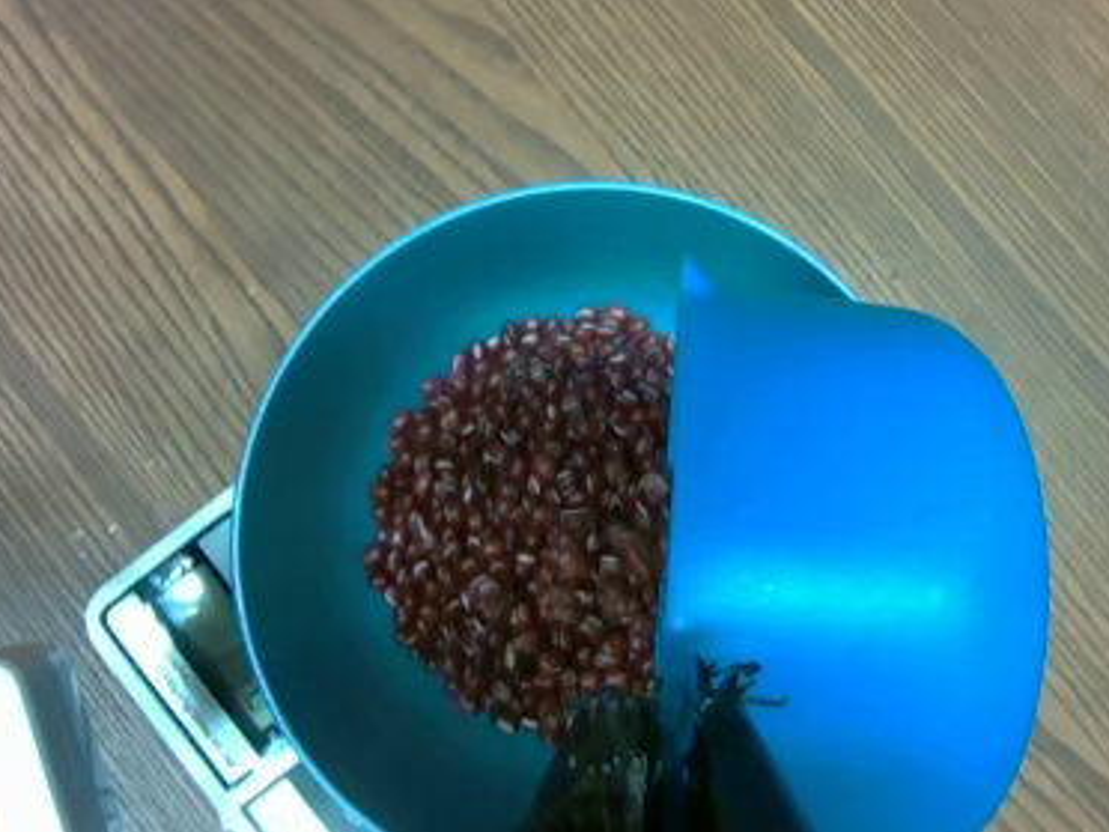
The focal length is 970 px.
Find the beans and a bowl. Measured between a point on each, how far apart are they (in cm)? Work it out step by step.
Beans: pixel (517, 541), depth ≈ 27.2 cm
Bowl: pixel (311, 556), depth ≈ 24.8 cm
Offset across the image ≈ 4.9 cm
Depth offset = 27.2 - 24.8 = 2.4 cm
Straight-line distance = √(offset across the image² + depth offset²) = √(4.9² + 2.4²) = 5.5 cm
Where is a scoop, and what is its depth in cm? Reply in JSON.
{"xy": [863, 571], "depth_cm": 10.1}
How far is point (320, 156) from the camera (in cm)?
33.2
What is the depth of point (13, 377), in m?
0.313
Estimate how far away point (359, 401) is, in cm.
25.9
